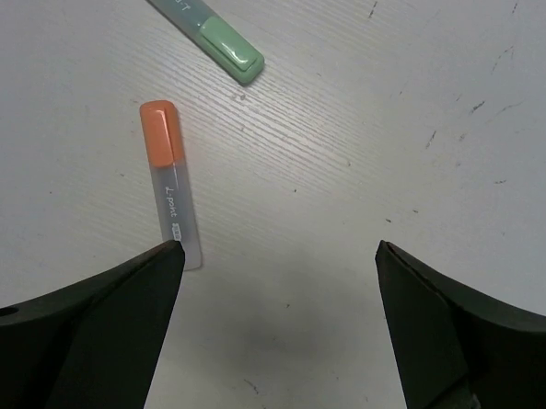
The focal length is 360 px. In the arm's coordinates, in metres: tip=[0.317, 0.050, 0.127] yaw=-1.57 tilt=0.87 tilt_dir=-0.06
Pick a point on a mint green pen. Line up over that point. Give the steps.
Mint green pen: at (175, 1)
Where the gripper would land: (274, 228)
Error right in the image: about -0.068 m
Error up in the image: about 0.154 m
Image right, in the arm's axes = (cos(yaw), sin(yaw)) = (cos(-1.57), sin(-1.57)) = (0.001, -1.000)
Image up, in the arm's axes = (-sin(yaw), cos(yaw)) = (1.000, 0.001)
Move = error right * image right + error up * image up = -0.068 * (0.001, -1.000) + 0.154 * (1.000, 0.001) = (0.154, 0.068) m
Goal = tip + move = (0.317, 0.050) + (0.154, 0.068) = (0.471, 0.118) m
Length of the move = sqrt(0.154^2 + 0.068^2) = 0.168 m
Lined up already (within 0.02 m)? 0.168 >= 0.02, so no
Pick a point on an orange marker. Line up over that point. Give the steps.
Orange marker: at (160, 121)
Where the gripper would land: (274, 228)
Error right in the image: about -0.077 m
Error up in the image: about 0.073 m
Image right, in the arm's axes = (cos(yaw), sin(yaw)) = (cos(-1.57), sin(-1.57)) = (0.001, -1.000)
Image up, in the arm's axes = (-sin(yaw), cos(yaw)) = (1.000, 0.001)
Move = error right * image right + error up * image up = -0.077 * (0.001, -1.000) + 0.073 * (1.000, 0.001) = (0.073, 0.077) m
Goal = tip + move = (0.317, 0.050) + (0.073, 0.077) = (0.390, 0.127) m
Length of the move = sqrt(0.073^2 + 0.077^2) = 0.106 m
Lined up already (within 0.02 m)? 0.106 >= 0.02, so no
